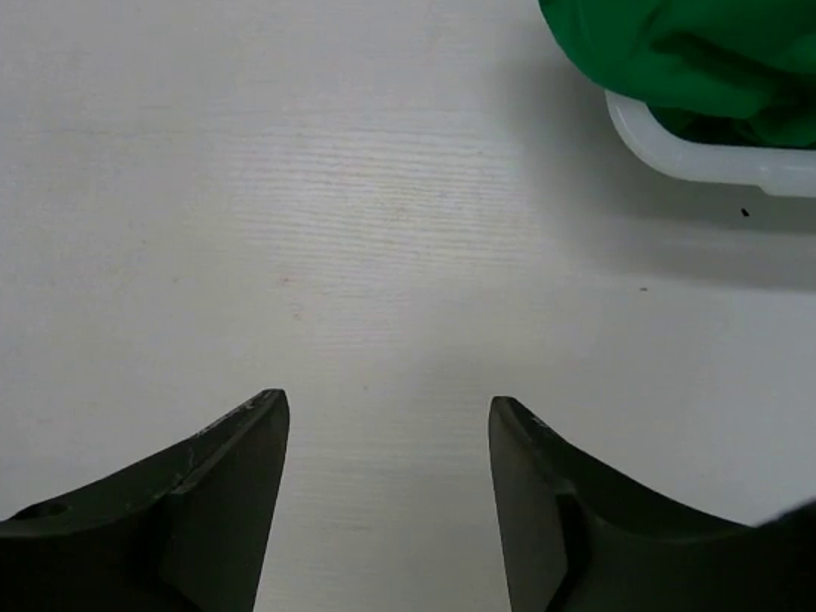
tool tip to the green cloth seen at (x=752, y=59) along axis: 144 mm
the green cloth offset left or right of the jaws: right 135 mm
